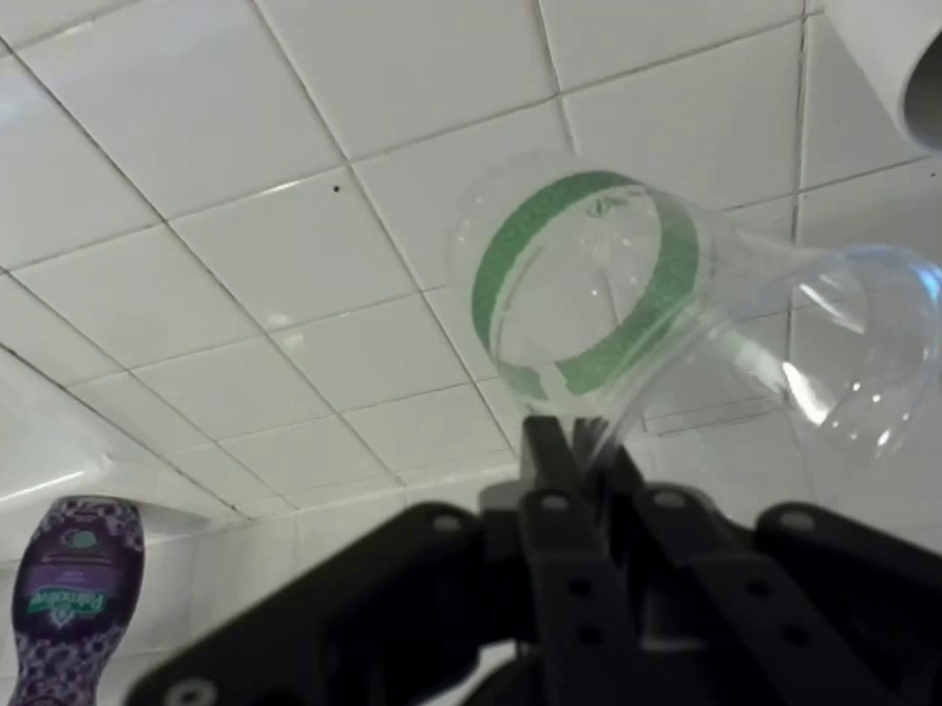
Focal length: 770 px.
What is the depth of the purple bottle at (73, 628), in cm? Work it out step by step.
Actual span ~ 9.1 cm
Endpoints: (13, 615), (120, 639)
Span in the image = sqrt((120 - 13)**2 + (639 - 615)**2) = 110 px
Distance = focal length * actual span / span in the image = 770 * 9.1 / 110 = 63.7 cm
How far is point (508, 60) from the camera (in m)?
0.361
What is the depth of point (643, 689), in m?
0.078
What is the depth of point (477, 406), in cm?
61.9
